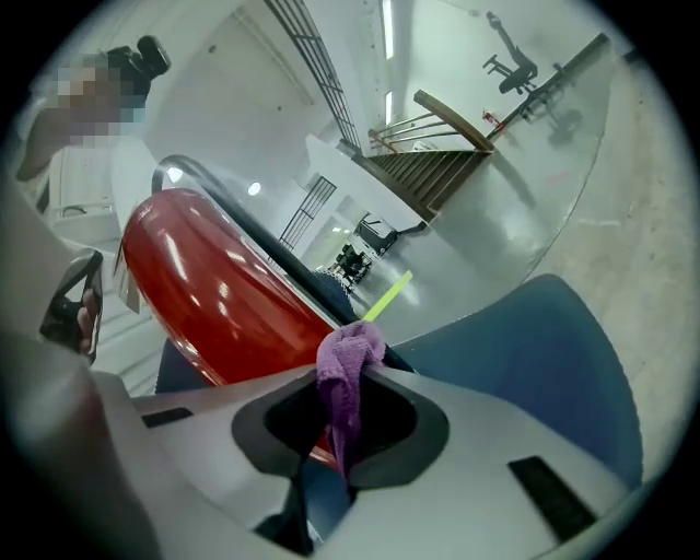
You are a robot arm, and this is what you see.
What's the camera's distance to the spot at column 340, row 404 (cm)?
Its depth is about 7.8 centimetres.
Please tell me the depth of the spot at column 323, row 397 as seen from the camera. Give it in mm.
I'd estimate 81 millimetres.
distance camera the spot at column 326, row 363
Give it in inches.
About 3.4 inches from the camera.
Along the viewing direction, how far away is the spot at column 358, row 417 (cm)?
8.0 centimetres, roughly.
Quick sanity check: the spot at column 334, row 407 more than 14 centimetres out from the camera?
no
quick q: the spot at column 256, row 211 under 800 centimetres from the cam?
yes
